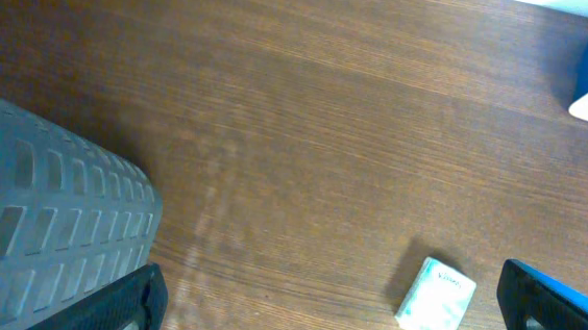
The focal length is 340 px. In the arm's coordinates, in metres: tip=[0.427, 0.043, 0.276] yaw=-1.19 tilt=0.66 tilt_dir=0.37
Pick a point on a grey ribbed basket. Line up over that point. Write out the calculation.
Grey ribbed basket: pixel (81, 202)
Going straight down, the gripper lands at: (330, 243)
Offset right in the image ≈ -0.166 m
Offset up in the image ≈ 0.031 m
Image right, in the arm's axes = (cos(yaw), sin(yaw)) = (cos(-1.19), sin(-1.19)) = (0.372, -0.928)
Image up, in the arm's axes = (-sin(yaw), cos(yaw)) = (0.928, 0.372)
Move = offset right × image right + offset up × image up = -0.166 × (0.372, -0.928) + 0.031 × (0.928, 0.372) = (-0.033, 0.166) m
Goal = tip + move = (0.427, 0.043) + (-0.033, 0.166) = (0.394, 0.209) m
Distance to move = √((-0.033)² + 0.166²) = 0.169 m
Lined up already (within 0.02 m)? 0.169 ≥ 0.02, so no
